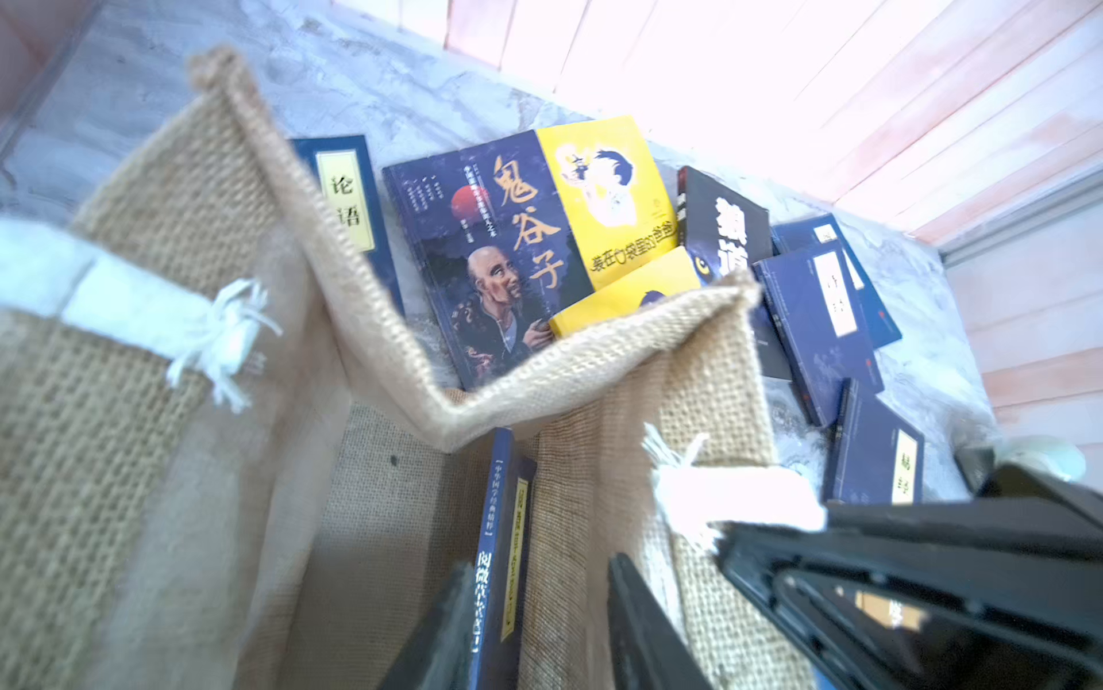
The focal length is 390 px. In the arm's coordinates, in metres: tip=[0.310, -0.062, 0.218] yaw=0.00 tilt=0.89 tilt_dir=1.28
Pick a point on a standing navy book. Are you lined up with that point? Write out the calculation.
Standing navy book: pixel (498, 537)
Spot straight below the gripper: (447, 536)
Error right in the image ≈ 0.007 m
Error up in the image ≈ 0.004 m
Image right, in the arm's axes = (cos(yaw), sin(yaw)) = (cos(0.00), sin(0.00)) = (1.000, 0.000)
Image up, in the arm's axes = (-sin(yaw), cos(yaw)) = (0.000, 1.000)
Move = error right × image right + error up × image up = 0.007 × (1.000, 0.000) + 0.004 × (0.000, 1.000) = (0.007, 0.004) m
Target = tip + move = (0.310, -0.062) + (0.007, 0.004) = (0.317, -0.058) m
Length of the move = √(0.007² + 0.004²) = 0.008 m
Lined up (within 0.02 m)? 0.008 < 0.02, so yes
